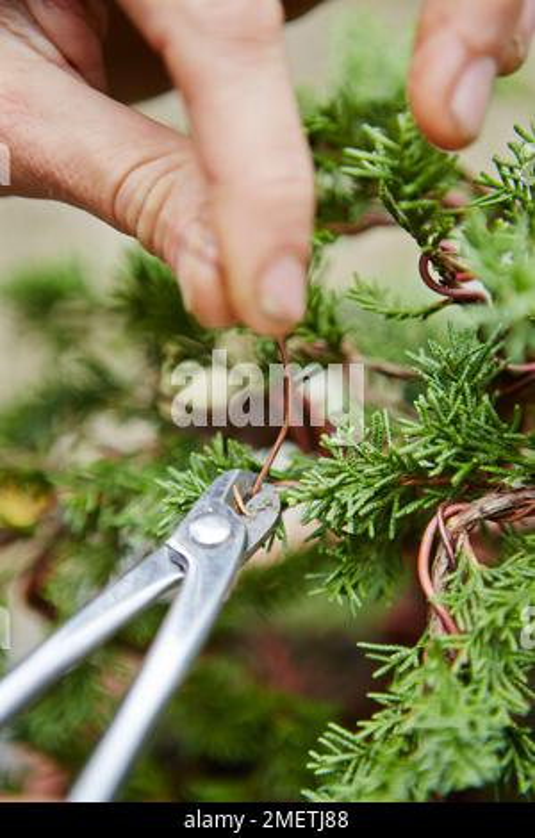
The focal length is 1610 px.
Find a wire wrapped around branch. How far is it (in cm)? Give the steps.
Position in the image: (450, 287)
Opposite edges: (419, 266), (485, 302)
Apparent span = √((485 - 419)² + (302 - 266)²) = 75 px
True span ≈ 1.6 cm
Distance = focal length × true span / apparent span = 1610 × 1.6 / 75 = 34.3 cm
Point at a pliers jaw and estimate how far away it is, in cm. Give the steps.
Position in the image: (227, 519)
Opposite edges: (172, 551), (275, 491)
Apparent span = √((275 - 172)² + (551 - 491)²) = 119 px
True span ≈ 2.6 cm
Distance = focal length × true span / apparent span = 1610 × 2.6 / 119 = 35.2 cm
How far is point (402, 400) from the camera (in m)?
0.441
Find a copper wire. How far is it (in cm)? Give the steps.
Position in the image: (284, 423)
Opposite edges: (259, 491), (284, 341)
Apparent span = √((284 - 259)² + (491 - 341)²) = 152 px
True span ≈ 3.4 cm
Distance = focal length × true span / apparent span = 1610 × 3.4 / 152 = 36.0 cm
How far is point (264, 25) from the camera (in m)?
0.309
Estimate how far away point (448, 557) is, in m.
0.327
